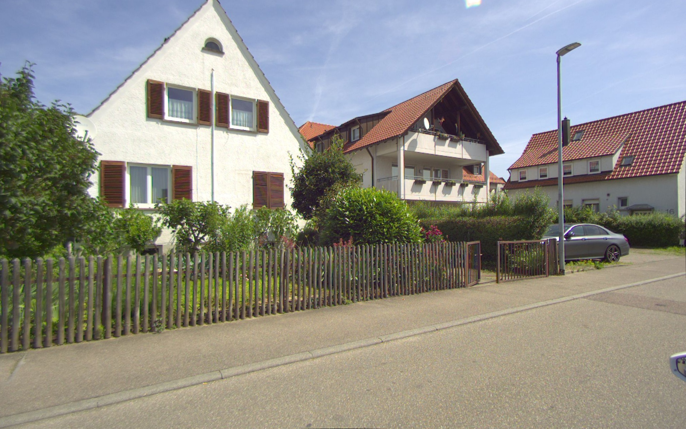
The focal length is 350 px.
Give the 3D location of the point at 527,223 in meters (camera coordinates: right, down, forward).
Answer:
(5.76, 0.20, 11.15)

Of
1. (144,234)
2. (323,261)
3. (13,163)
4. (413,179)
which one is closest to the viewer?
(13,163)

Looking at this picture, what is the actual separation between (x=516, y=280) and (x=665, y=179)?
68.1ft

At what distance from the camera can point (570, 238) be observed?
12.5 meters

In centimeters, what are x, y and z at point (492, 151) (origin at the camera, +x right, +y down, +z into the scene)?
(1030, -442, 2461)

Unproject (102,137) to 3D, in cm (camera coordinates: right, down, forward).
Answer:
(-757, -236, 1094)

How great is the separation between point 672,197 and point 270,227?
2432 centimetres

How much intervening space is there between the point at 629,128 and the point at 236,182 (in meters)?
28.3

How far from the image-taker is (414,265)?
325 inches

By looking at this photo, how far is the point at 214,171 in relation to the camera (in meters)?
12.8

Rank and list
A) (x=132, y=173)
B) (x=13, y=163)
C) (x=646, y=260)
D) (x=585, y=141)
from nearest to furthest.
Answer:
(x=13, y=163) < (x=132, y=173) < (x=646, y=260) < (x=585, y=141)

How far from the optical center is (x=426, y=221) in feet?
48.3

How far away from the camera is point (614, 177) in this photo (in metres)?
23.9

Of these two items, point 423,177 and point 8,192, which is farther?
point 423,177

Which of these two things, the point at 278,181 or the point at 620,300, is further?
the point at 278,181

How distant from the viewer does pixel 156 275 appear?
16.8 feet

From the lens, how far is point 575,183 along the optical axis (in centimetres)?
2616

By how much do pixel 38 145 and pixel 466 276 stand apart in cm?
930

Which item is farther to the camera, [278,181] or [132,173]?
[278,181]

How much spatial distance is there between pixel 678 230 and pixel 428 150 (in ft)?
47.2

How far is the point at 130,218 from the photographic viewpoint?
11.2 meters

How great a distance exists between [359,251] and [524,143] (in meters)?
31.3

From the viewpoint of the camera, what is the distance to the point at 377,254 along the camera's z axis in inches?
269
